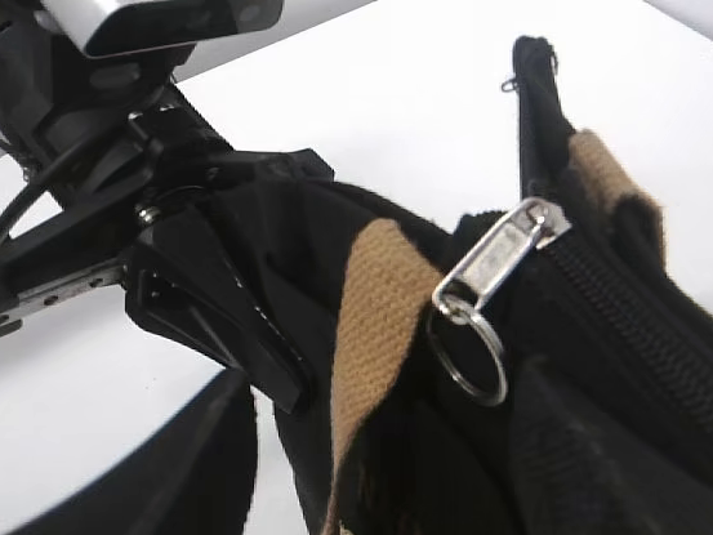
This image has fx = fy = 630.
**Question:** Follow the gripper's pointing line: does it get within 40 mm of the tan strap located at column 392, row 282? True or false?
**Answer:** True.

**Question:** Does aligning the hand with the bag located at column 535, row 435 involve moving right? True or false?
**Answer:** True.

